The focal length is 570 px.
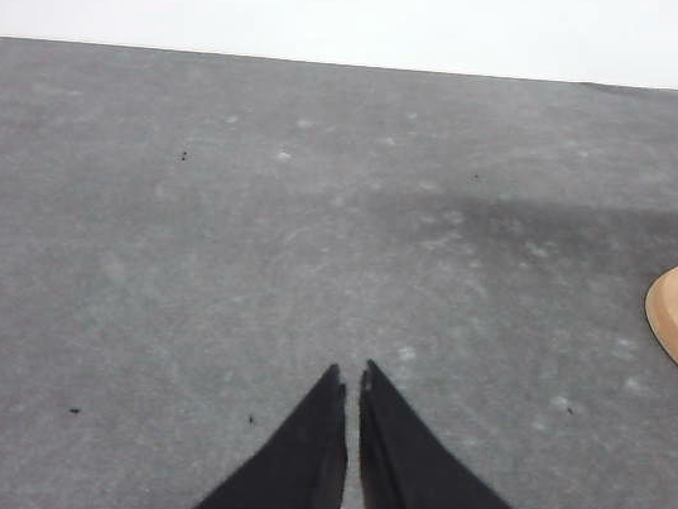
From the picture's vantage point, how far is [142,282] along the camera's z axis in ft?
1.060

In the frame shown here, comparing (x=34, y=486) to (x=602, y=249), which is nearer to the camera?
(x=34, y=486)

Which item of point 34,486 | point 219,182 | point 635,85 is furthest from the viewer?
point 635,85

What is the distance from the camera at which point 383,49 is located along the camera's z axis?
70.1cm

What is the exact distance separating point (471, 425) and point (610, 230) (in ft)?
0.772

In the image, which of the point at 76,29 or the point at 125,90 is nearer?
the point at 125,90

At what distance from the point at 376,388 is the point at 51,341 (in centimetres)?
22.1

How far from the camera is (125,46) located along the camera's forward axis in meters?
0.682

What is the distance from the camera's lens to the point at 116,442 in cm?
23.7

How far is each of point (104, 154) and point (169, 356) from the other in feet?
0.765

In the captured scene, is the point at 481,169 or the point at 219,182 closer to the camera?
the point at 219,182

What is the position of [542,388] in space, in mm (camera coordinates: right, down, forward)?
(100, 66, 282)

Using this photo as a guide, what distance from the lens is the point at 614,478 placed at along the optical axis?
243mm

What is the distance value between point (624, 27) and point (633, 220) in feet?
1.259

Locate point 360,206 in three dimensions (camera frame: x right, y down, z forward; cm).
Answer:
(1.6, -3.5, 41.8)

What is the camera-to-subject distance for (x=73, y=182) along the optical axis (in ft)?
1.340

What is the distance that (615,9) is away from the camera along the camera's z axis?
684 millimetres

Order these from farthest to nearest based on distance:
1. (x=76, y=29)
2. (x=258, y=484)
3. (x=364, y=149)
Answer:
(x=76, y=29)
(x=364, y=149)
(x=258, y=484)

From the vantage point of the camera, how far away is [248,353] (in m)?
0.285

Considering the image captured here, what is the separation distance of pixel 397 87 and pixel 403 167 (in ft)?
0.683

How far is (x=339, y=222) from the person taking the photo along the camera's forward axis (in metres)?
0.396

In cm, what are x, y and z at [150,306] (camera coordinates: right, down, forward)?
(-9.9, 2.7, 30.7)

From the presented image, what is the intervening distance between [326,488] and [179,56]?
2.189 feet
